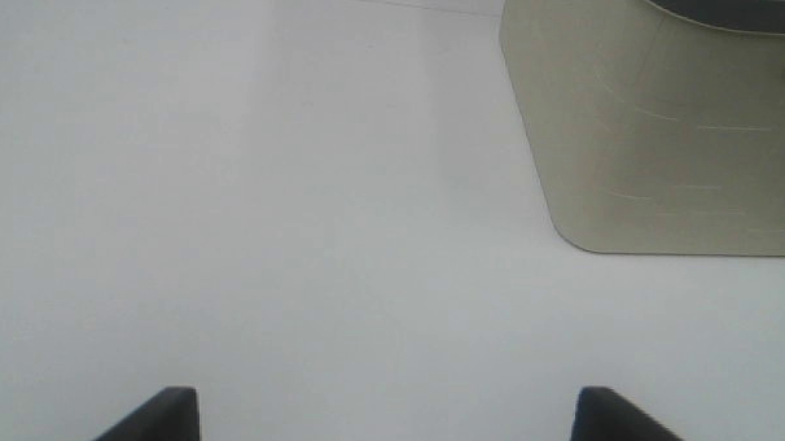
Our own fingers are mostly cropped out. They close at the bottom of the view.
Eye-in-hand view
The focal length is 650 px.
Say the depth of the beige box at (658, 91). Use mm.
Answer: Approximately 349 mm
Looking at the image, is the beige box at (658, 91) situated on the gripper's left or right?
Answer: Right
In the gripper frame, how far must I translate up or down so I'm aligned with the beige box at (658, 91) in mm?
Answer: Up by 35 mm
